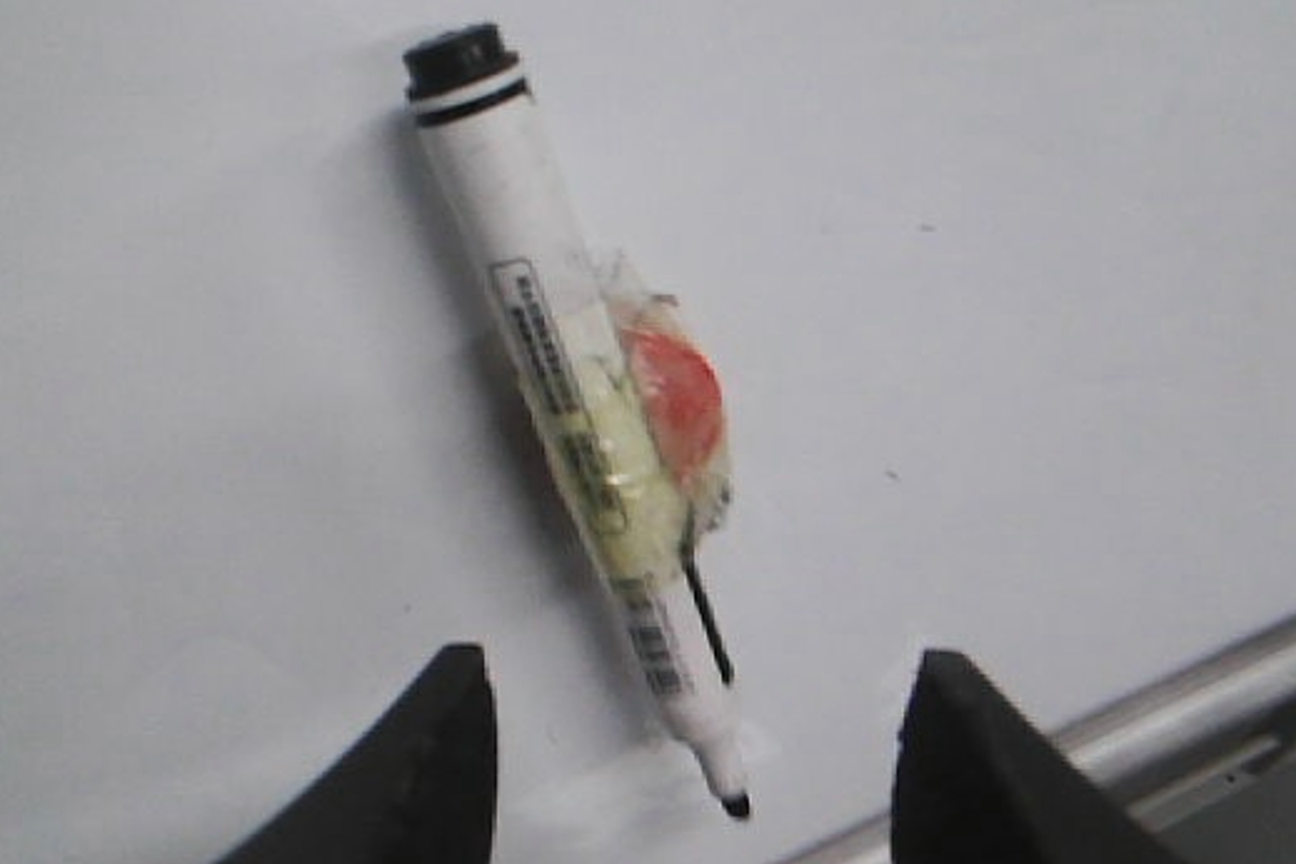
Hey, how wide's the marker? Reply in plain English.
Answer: That'd be about 15 millimetres.
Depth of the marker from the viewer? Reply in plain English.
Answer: 160 millimetres from the camera.
